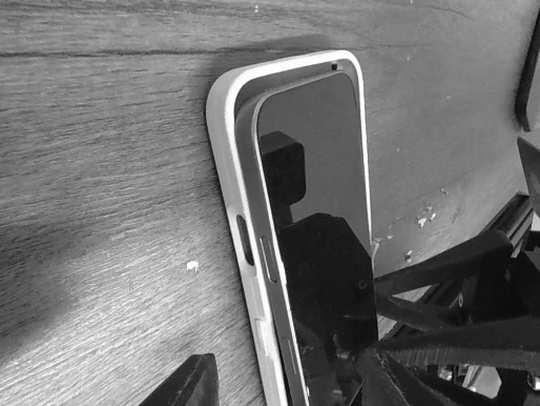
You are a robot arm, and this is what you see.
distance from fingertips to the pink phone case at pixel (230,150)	6.6cm
